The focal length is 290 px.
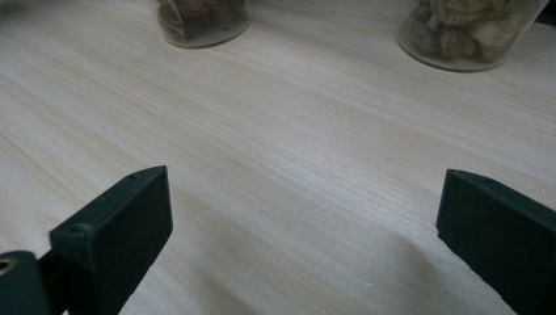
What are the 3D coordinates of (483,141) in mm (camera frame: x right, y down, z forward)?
(93, -7, 128)

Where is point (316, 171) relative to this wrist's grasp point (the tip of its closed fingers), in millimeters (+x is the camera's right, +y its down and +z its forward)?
(8, 0, 13)

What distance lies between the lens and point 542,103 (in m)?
0.139

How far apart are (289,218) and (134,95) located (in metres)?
0.116

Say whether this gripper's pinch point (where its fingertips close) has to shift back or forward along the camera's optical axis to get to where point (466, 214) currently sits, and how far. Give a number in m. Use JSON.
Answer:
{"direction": "back", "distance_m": 0.035}

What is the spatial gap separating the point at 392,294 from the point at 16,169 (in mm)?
174

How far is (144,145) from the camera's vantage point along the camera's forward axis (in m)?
0.140

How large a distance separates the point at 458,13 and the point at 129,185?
157 millimetres

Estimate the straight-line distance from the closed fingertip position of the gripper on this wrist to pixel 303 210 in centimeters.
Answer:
1.5

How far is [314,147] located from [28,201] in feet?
0.427

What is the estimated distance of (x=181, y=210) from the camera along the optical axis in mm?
118

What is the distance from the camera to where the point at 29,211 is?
4.82 inches

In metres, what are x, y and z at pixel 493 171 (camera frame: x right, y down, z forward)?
(0.091, 0.006, 0.119)

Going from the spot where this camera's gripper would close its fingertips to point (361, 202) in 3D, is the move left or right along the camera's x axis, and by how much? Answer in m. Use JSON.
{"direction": "right", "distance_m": 0.025}

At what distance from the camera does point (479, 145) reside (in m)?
0.127

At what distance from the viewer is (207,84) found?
0.533 feet

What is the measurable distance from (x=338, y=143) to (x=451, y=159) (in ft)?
0.161

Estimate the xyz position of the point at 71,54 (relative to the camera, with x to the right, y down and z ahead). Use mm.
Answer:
(-138, -69, 189)

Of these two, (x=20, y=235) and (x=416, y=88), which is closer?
(x=20, y=235)

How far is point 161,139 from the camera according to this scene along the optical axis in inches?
5.56

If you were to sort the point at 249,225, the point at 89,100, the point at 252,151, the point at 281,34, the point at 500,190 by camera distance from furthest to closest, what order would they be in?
the point at 281,34, the point at 89,100, the point at 252,151, the point at 249,225, the point at 500,190

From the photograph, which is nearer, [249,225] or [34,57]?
[249,225]

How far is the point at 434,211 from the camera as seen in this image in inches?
4.36

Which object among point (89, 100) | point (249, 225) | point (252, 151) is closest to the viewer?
point (249, 225)

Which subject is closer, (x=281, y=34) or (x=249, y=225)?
(x=249, y=225)

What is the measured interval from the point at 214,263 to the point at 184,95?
96 millimetres

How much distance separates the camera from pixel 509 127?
131mm
